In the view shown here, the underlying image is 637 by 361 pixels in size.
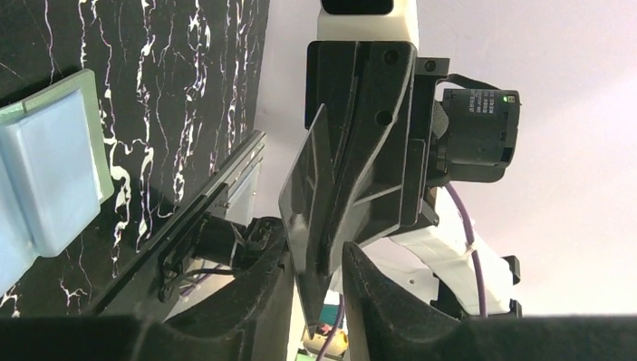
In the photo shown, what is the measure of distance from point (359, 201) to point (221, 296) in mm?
109

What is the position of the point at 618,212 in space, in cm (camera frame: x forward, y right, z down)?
(69.9, 54.7, 5.9)

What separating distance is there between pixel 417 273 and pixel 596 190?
1.395 ft

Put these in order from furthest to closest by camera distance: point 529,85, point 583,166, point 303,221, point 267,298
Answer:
point 583,166
point 529,85
point 303,221
point 267,298

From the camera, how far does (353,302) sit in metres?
0.092

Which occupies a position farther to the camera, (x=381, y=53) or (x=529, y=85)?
(x=529, y=85)

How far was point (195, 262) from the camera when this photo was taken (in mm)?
557

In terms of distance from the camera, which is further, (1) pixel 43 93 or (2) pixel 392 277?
(2) pixel 392 277

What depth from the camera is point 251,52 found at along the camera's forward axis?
588 mm

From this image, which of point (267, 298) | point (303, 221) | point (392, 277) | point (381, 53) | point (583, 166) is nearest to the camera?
point (267, 298)

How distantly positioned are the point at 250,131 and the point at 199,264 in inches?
9.82

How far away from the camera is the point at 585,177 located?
0.684 metres

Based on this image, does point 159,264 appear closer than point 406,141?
No

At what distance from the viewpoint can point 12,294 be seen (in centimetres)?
24.6

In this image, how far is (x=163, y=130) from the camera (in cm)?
38.6

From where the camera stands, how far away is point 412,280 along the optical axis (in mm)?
508

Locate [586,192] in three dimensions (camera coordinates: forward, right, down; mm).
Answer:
(696, 484, 22)

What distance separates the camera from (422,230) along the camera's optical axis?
1.153 ft

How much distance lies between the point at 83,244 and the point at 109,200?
40mm

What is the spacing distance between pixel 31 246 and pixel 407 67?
0.790 feet

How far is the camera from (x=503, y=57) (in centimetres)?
62.7

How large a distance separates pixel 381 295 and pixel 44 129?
0.223m

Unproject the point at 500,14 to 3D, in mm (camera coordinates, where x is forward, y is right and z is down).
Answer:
(603, 279, -254)
